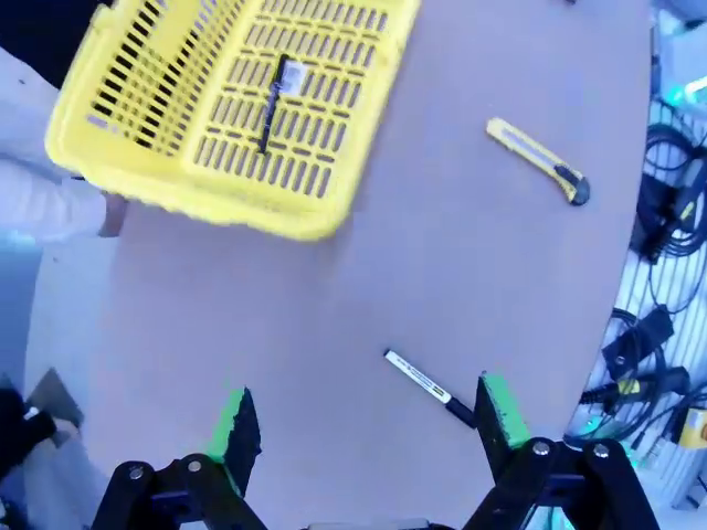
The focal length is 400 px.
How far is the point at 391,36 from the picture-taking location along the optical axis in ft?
0.77

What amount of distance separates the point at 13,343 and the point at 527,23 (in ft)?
7.17

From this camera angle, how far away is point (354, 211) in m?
0.42

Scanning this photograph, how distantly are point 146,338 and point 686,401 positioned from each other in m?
0.84

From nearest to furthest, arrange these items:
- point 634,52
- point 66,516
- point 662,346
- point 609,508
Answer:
1. point 609,508
2. point 634,52
3. point 662,346
4. point 66,516

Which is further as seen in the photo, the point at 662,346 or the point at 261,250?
the point at 662,346

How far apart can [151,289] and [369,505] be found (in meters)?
0.36

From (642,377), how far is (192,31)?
794 millimetres

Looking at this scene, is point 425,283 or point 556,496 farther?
point 425,283

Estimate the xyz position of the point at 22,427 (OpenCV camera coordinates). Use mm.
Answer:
(-1366, 661, 1153)

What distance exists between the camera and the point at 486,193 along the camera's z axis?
41.3 cm

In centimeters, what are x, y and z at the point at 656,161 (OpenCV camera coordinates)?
(53.3, -18.7, 53.6)

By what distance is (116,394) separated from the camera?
0.44 meters

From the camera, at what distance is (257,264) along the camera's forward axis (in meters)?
0.43

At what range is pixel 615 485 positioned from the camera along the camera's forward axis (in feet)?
0.24

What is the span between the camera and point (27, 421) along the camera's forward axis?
1.21 m

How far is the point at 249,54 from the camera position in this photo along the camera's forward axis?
0.42 meters

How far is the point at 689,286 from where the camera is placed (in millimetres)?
530

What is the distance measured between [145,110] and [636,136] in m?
0.57

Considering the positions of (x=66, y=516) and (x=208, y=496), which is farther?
(x=66, y=516)

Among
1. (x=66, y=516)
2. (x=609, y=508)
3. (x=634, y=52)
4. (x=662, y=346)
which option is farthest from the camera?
(x=66, y=516)

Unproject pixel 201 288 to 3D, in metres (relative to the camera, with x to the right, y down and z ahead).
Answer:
(-0.169, 0.023, 0.430)

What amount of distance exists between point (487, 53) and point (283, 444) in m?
0.52
